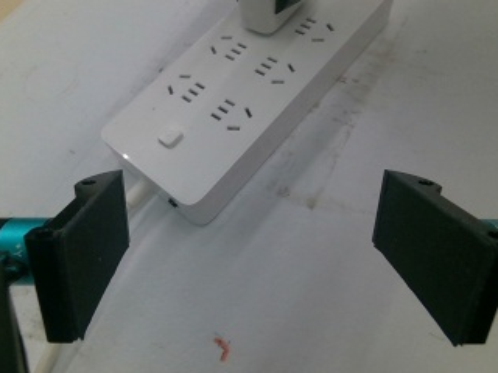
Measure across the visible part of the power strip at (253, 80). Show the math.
Physical size ≈ 9.0 cm
Edges: (204, 35), (299, 121)
Size in the image = √((299 − 204)² + (121 − 35)²) = 128 px
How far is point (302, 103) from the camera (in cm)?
21.2
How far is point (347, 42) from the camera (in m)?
0.216
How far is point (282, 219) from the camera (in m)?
0.196
